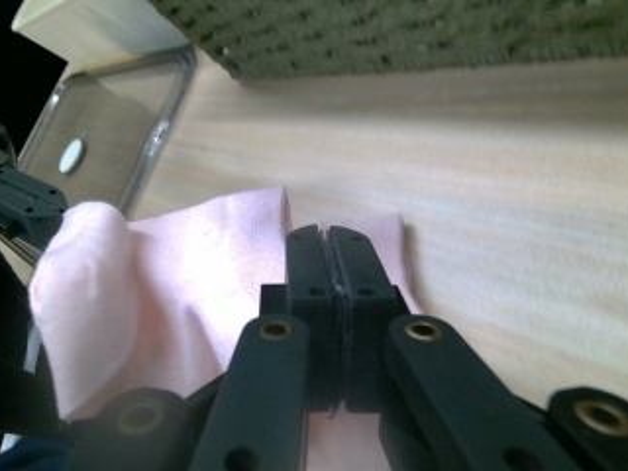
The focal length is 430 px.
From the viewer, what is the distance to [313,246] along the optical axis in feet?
0.324

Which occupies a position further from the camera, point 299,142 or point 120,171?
point 120,171

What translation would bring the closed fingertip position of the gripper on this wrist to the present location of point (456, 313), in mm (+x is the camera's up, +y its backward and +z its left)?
(-16, -25, -44)

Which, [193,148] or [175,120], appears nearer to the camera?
[193,148]

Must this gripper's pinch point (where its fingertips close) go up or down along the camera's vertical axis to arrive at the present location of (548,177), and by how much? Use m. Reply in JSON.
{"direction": "up", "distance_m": 0.026}

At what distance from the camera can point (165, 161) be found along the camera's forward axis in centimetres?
28.4

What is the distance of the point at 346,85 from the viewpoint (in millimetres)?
205

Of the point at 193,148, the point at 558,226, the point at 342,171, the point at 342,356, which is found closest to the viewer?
the point at 342,356

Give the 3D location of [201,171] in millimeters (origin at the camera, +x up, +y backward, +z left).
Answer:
(39, -253, 68)

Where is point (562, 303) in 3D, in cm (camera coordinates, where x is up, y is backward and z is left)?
(-1.9, -12.3, -6.9)

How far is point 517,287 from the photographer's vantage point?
5.14 inches

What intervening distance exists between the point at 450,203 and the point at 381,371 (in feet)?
0.293

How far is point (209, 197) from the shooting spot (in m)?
0.240

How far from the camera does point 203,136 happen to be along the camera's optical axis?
26.7cm

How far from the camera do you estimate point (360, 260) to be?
0.090 metres

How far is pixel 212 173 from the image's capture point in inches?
9.65

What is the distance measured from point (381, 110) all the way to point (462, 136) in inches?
1.62

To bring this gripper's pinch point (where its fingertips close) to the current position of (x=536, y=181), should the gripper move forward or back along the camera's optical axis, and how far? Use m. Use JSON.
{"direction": "forward", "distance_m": 0.026}

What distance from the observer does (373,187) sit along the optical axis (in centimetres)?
17.5

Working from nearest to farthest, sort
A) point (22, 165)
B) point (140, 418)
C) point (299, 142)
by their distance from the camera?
1. point (140, 418)
2. point (299, 142)
3. point (22, 165)

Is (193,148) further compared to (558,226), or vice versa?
(193,148)

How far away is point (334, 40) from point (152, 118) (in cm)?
18.8

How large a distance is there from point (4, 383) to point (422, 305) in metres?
0.521

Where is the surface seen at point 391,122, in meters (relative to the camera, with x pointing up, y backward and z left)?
(0.047, -0.181, -0.032)

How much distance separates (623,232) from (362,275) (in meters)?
0.083

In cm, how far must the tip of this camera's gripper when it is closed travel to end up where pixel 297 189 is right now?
9.2

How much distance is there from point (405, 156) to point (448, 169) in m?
0.020
